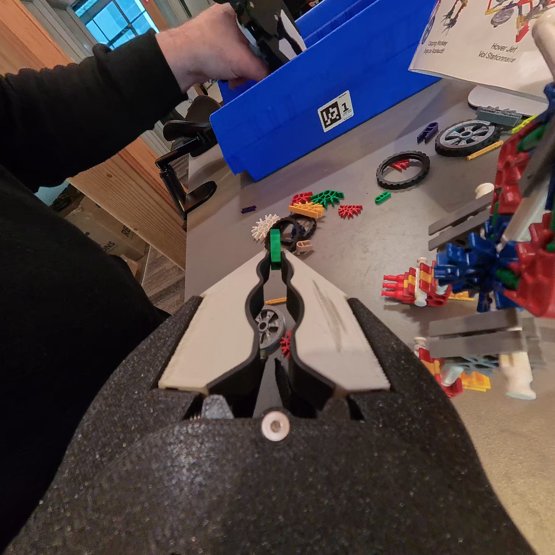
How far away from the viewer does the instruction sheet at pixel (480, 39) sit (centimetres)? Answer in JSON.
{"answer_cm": 12.0}
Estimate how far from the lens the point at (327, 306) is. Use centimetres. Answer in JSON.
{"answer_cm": 9.1}
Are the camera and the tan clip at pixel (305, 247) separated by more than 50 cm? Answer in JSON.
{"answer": false}
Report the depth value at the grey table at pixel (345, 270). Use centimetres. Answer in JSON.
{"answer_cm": 19.5}
